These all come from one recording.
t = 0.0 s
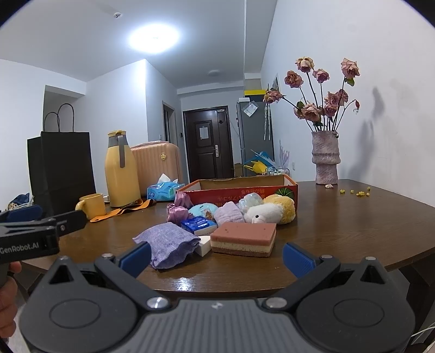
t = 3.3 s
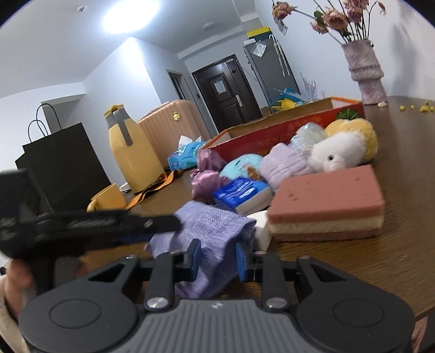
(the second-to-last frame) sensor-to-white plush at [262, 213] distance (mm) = 391
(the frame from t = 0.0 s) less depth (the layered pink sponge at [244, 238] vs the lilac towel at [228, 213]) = layered pink sponge
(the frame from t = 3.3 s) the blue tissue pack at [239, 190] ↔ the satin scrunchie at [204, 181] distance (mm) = 59
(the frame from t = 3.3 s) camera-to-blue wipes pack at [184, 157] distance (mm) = 600
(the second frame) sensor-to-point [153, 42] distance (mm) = 2735
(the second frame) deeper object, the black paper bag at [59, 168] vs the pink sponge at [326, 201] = black paper bag
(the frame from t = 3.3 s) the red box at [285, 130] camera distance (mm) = 312
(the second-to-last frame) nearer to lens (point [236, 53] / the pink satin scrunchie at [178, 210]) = pink satin scrunchie at [178, 210]
